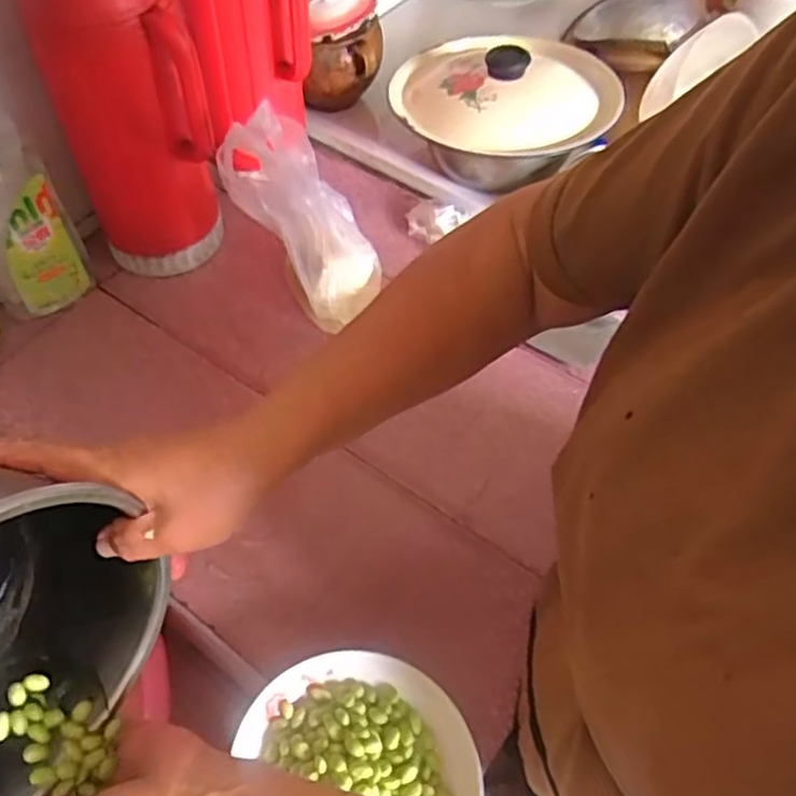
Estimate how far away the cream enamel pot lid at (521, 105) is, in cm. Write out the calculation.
Endpoints: (388, 97), (623, 97)
Real size ≈ 26.4 cm
Apparent size = 623 − 388 = 235 px
Focal length ≈ 710 px
Distance from the camera = focal length × real size / apparent size = 710 × 26.4 / 235 = 79.8 cm
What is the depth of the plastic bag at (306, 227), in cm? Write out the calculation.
Endpoints: (238, 124), (363, 310)
Real size ≈ 22.4 cm
Apparent size = √((363 − 238)² + (310 − 124)²) = 224 px
Distance from the camera = focal length × real size / apparent size = 710 × 22.4 / 224 = 71.0 cm
